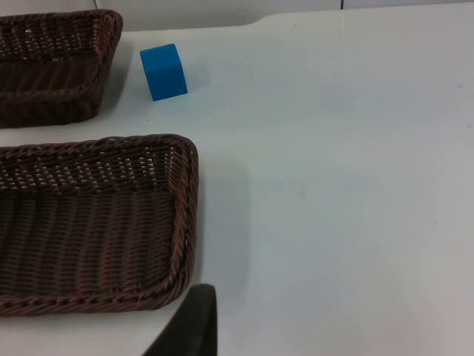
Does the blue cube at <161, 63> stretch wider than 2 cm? Yep
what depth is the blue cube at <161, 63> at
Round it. 59 cm
